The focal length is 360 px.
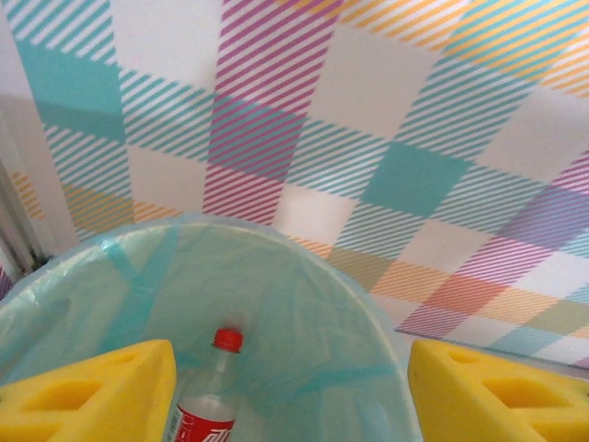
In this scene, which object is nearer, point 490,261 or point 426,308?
point 490,261

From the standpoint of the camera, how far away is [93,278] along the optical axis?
0.253m

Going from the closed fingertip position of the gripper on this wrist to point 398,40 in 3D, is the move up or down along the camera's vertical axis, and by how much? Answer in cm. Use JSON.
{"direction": "up", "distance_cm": 17.9}

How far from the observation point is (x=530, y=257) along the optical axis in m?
0.459

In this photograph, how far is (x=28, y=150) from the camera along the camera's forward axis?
404 mm

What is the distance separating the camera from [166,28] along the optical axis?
29.1cm

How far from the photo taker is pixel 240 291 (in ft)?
1.091

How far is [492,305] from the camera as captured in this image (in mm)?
549

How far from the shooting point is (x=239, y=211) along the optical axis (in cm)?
44.6

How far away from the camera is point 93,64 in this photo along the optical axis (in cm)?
32.1

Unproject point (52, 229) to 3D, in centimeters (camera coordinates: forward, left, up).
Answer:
(50.9, 33.6, -1.1)

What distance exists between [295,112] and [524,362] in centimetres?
63.0

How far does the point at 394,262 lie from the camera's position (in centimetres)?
49.4

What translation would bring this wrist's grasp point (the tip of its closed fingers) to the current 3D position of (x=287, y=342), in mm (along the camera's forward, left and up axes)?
(264, 2, -83)

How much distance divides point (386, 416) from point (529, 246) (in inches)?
12.92

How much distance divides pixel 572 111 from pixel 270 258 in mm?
292

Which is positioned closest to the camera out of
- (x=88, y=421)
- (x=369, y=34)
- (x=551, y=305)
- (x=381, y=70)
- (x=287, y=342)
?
(x=88, y=421)

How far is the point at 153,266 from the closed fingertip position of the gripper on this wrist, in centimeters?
21.6

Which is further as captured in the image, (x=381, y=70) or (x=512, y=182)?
(x=512, y=182)

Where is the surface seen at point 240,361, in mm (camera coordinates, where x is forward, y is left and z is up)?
(399, 54, -154)

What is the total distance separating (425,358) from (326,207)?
1.142 feet

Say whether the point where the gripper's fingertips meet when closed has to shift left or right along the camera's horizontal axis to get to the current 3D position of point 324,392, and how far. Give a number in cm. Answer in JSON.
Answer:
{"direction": "right", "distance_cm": 3.1}

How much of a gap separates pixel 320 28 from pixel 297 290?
0.212 m

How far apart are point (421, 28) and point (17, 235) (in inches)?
21.58

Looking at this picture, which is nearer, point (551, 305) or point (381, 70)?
point (381, 70)

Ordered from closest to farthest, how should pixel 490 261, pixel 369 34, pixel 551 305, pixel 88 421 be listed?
pixel 88 421, pixel 369 34, pixel 490 261, pixel 551 305

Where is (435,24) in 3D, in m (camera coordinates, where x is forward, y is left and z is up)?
(0.272, -0.111, 0.150)
